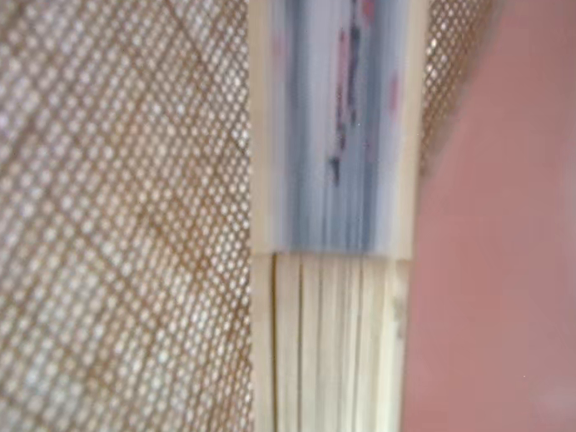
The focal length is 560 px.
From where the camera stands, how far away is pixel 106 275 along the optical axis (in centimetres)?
8.5

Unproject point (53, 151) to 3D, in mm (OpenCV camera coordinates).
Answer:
(-31, -8, 80)

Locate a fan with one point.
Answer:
[335, 385]

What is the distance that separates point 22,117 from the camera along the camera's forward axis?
7.7 centimetres

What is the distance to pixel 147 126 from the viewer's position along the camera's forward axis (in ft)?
0.288

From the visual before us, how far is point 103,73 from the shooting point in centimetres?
8.4

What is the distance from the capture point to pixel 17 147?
7.7cm

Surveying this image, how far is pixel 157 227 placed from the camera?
0.295 ft

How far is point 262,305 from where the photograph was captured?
69mm

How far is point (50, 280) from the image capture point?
80 millimetres
